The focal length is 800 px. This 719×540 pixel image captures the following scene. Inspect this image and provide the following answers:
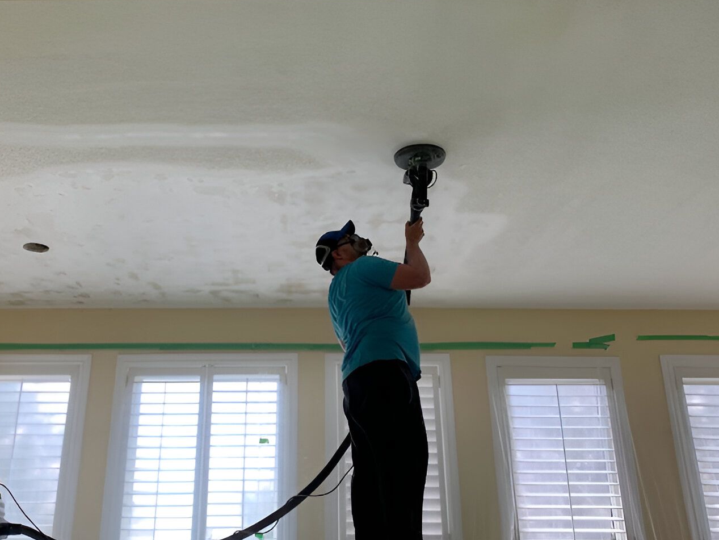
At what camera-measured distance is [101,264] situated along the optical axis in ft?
12.2

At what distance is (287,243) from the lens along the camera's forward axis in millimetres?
3526

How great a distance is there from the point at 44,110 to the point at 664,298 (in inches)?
130

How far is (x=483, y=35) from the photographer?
215 centimetres

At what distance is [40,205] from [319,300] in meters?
1.66

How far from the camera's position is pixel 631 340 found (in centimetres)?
447

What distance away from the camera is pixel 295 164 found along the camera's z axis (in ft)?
9.26

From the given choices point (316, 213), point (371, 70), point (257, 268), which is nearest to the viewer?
point (371, 70)

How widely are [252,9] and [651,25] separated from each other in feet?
3.44

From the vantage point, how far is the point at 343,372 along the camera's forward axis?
2.45 meters

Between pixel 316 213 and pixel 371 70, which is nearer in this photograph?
pixel 371 70

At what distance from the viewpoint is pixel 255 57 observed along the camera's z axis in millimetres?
2201

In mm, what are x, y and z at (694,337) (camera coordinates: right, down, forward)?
(1826, 366, 4494)

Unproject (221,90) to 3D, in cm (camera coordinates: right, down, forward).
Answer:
(-42, -54, 235)

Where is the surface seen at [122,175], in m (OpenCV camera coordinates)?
(-0.88, -0.35, 2.87)

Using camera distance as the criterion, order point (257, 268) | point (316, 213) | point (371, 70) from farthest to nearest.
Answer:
point (257, 268)
point (316, 213)
point (371, 70)

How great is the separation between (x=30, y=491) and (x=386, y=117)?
280 cm

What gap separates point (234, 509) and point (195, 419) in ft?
1.63

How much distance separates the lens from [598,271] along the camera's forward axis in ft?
12.9

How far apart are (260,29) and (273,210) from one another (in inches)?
46.6

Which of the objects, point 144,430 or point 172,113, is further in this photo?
point 144,430

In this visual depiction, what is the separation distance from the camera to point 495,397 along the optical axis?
4.28 metres
